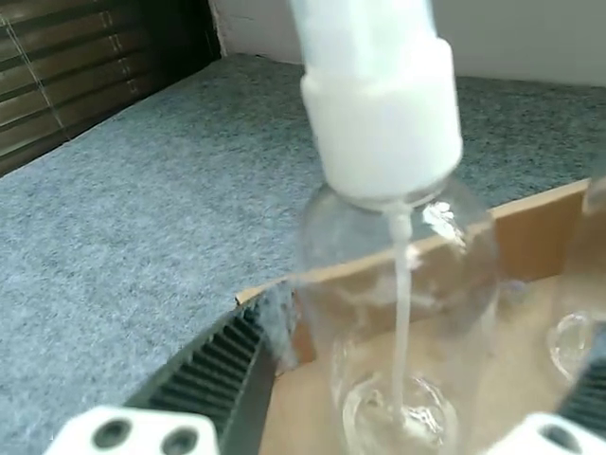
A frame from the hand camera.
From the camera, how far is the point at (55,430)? Along the camera's viewing axis, the point at (55,430) is 16.2 cm out.
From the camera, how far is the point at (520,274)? Along the camera's viewing axis, the point at (520,274) is 17.0 cm out.
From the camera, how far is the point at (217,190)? Along the camera's viewing axis, the point at (217,190) is 27.2 cm out.
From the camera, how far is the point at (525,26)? Along the camera's viewing axis, the point at (525,26) is 29.8 cm out.
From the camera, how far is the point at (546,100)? Along the camera's viewing axis, the point at (546,100) is 28.8 cm out.
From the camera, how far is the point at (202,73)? Along the camera's viewing axis, the point at (202,73) is 44.1 cm out.
